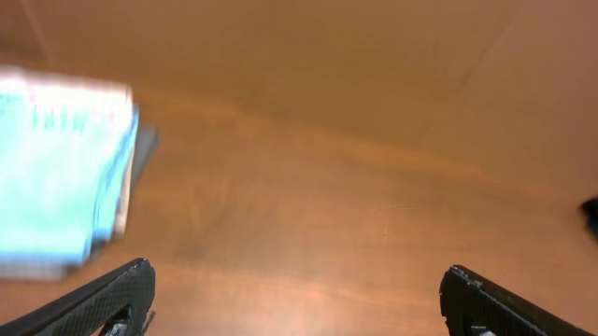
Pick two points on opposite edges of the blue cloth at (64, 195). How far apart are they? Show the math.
True size ≈ 19.5 cm
Opposite edges: (61, 264), (68, 111)
Size in pixels = √((68 − 61)² + (264 − 111)²) = 153 px
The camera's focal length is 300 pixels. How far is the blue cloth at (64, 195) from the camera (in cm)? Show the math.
Distance from the camera = focal length × true size ÷ size in pixels = 300 × 19.5 ÷ 153 = 38.2 cm
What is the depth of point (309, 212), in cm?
52.3
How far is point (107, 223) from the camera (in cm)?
36.9
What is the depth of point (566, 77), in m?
0.591
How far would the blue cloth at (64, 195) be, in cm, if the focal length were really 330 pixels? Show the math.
Distance from the camera = focal length × true size ÷ size in pixels = 330 × 19.5 ÷ 153 = 42.1 cm
